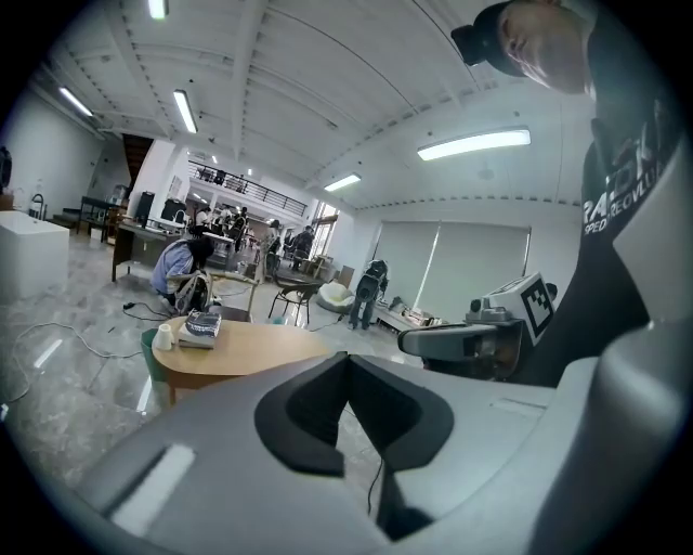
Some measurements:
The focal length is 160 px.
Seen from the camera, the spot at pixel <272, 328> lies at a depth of 1089 millimeters.
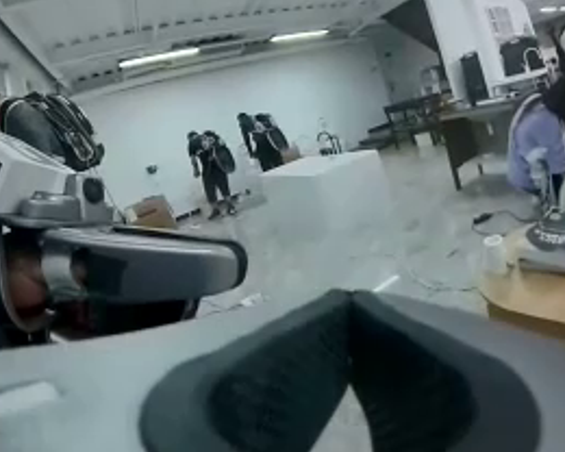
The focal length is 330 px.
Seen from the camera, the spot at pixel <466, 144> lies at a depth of 2646 millimeters.
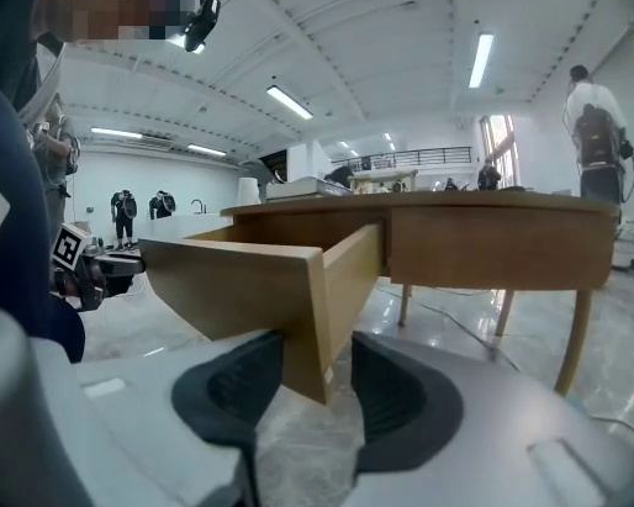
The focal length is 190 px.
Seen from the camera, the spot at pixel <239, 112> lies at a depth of 3084 millimeters.
